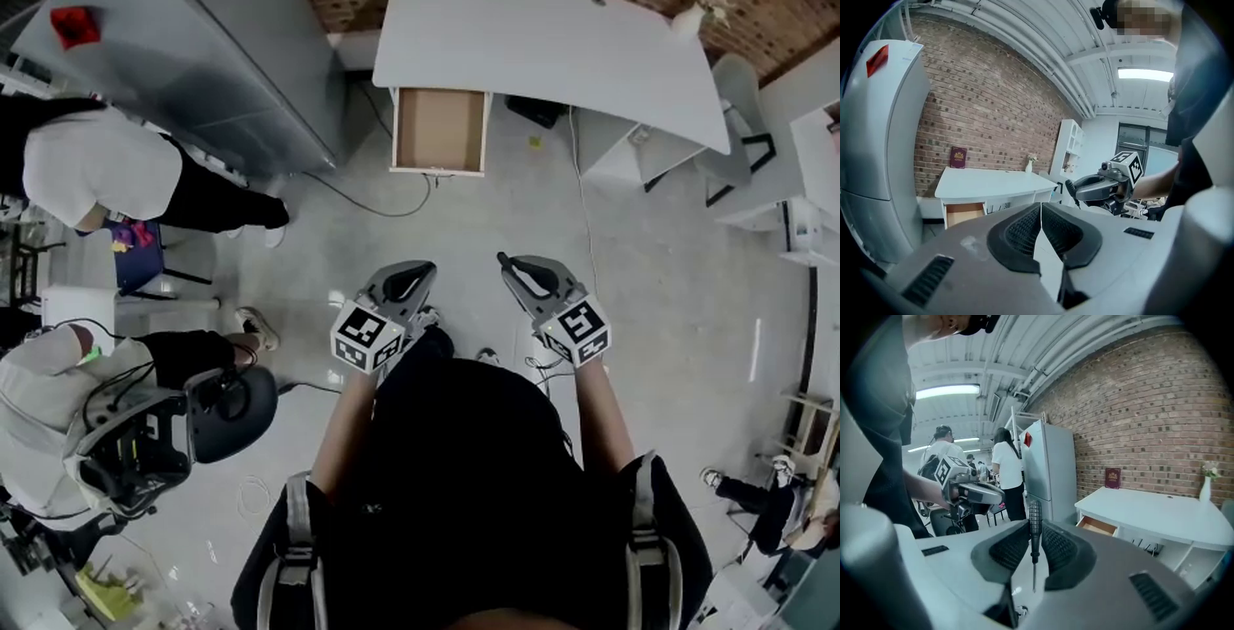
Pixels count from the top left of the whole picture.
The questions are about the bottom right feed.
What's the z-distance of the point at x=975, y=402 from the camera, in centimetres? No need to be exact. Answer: 185
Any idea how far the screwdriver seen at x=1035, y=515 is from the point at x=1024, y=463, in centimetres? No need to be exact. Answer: 114
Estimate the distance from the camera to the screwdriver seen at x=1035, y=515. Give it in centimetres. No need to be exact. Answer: 11
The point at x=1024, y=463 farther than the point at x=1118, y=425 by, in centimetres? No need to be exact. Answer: 51
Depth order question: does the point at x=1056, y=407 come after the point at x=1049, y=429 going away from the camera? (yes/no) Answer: Yes.
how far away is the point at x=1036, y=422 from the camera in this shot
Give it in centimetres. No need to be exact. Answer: 89
